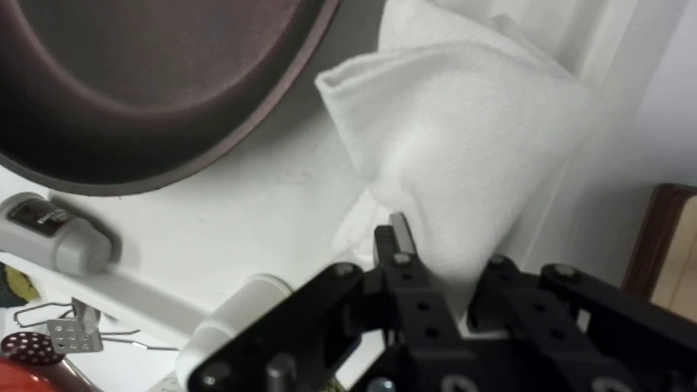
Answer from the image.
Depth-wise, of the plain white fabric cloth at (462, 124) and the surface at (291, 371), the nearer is the surface at (291, 371).
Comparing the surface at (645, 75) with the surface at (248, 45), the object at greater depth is the surface at (248, 45).
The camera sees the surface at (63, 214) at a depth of 28.2cm.
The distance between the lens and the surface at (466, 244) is 12.8cm.
